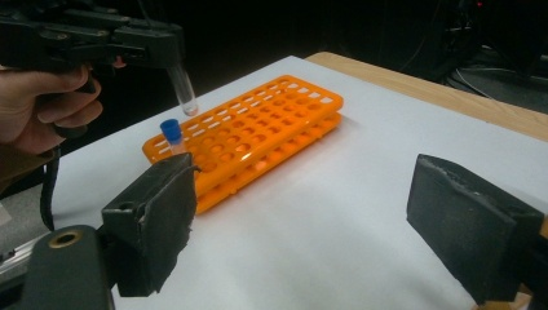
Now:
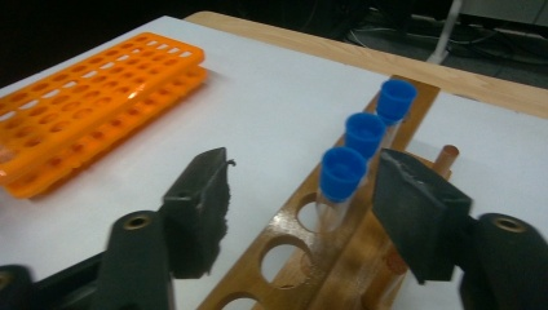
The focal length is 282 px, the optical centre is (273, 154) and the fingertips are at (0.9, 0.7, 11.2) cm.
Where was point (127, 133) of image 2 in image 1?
[271, 168]
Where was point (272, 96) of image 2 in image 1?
[406, 148]
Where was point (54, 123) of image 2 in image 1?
[221, 153]
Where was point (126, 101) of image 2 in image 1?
[278, 141]
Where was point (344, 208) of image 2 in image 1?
out of view
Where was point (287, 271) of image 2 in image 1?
out of view
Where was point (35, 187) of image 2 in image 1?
[202, 206]
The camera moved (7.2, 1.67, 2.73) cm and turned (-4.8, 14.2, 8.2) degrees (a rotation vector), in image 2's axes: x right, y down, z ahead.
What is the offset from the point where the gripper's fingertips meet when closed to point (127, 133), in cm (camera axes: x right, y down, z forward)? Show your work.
Same point in image 1: (271, 168)
Lens distortion: small
Without the rotation = (271, 168) rotated by (4.8, -14.2, -8.2) degrees = (200, 150)
Disparity in x = 200 - 127 = 73 px
Pixels from centre = 200 - 273 = -73 px
Depth = (focal length * move right - pixels from centre * move ahead) / disparity = (282 * 7.2 - (-73) * 2.73) / 73 = (2030.4 - (-199.29)) / 73 = 2229.69 / 73 = 30.5 cm
Right of the camera = (x - centre x) * depth / focal length = (127 - 273) * 30.5 / 282 = -15.8 cm
Down from the camera = (y - centre y) * depth / focal length = (133 - 154) * 30.5 / 282 = -2.3 cm
From the fingertips = (right, down, depth) - fingertips = (-15.8, -2.3, 30.5) - (0.9, 0.7, 11.2) = (-16.7, -3.0, 19.3) cm
Between the fingers? no
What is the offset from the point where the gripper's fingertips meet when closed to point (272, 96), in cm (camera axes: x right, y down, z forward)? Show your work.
Same point in image 1: (406, 148)
Lens distortion: small
Without the rotation = (406, 148) rotated by (4.8, -14.2, -8.2) degrees = (325, 113)
Disparity in x = 325 - 272 = 53 px
Pixels from centre = 325 - 273 = 52 px
Depth = (focal length * move right - pixels from centre * move ahead) / disparity = (282 * 7.2 - 52 * 2.73) / 53 = (2030.4 - 141.96) / 53 = 1888.44 / 53 = 35.6 cm
Right of the camera = (x - centre x) * depth / focal length = (272 - 273) * 35.6 / 282 = -0.1 cm
Down from the camera = (y - centre y) * depth / focal length = (96 - 154) * 35.6 / 282 = -7.3 cm
From the fingertips = (right, down, depth) - fingertips = (-0.1, -7.3, 35.6) - (0.9, 0.7, 11.2) = (-1.0, -8.0, 24.4) cm
Between the fingers? no
